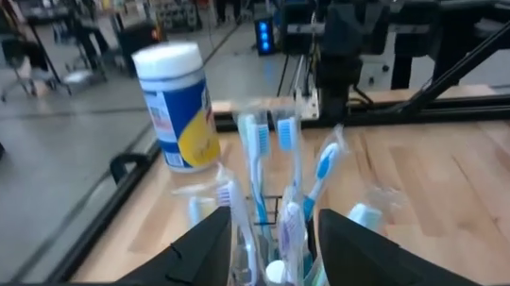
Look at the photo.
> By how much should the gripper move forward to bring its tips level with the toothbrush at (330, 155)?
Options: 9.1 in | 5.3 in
5.3 in
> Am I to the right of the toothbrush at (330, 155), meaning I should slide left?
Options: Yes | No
No
